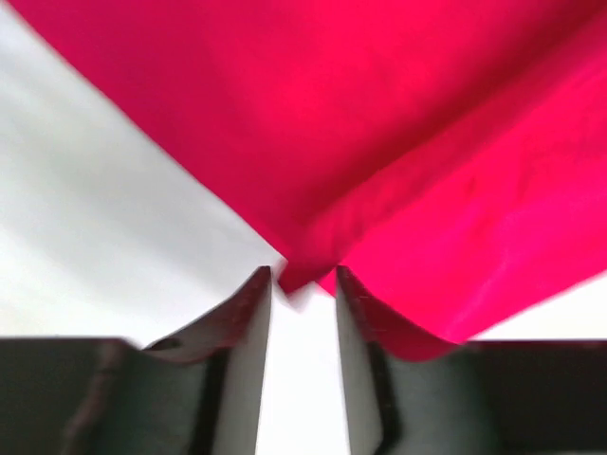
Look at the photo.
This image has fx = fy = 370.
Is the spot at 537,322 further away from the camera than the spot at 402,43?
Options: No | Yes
Yes
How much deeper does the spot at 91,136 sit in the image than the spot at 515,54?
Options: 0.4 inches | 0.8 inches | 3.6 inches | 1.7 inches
1.7 inches
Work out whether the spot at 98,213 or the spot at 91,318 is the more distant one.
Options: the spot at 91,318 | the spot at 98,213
the spot at 91,318
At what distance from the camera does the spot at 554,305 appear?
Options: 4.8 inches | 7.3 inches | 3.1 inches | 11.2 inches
7.3 inches
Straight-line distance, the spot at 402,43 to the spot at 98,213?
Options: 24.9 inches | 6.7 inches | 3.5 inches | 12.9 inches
6.7 inches
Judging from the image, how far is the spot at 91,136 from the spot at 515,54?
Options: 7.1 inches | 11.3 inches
7.1 inches
